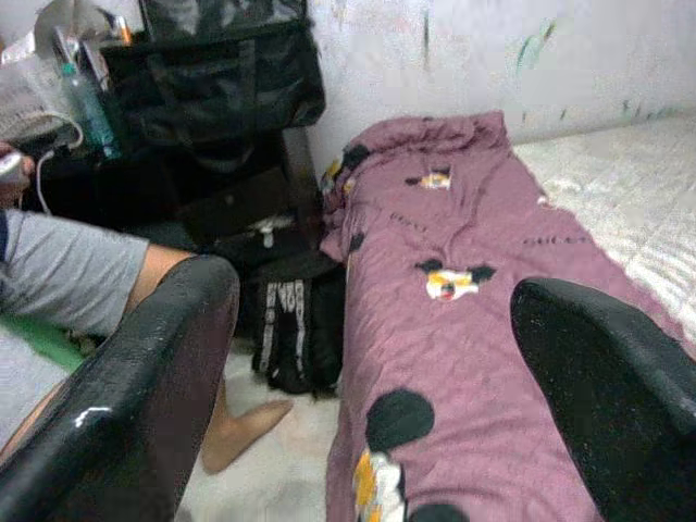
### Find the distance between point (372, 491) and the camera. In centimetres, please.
I'd estimate 49.6 centimetres.

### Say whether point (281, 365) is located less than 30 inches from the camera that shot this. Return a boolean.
false

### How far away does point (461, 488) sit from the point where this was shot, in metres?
0.436 metres, roughly.

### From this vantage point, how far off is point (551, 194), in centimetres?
The camera is 103.7 centimetres from point (551, 194).

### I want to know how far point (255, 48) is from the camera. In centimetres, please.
The depth is 91.3 centimetres.

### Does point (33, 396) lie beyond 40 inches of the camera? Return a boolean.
false

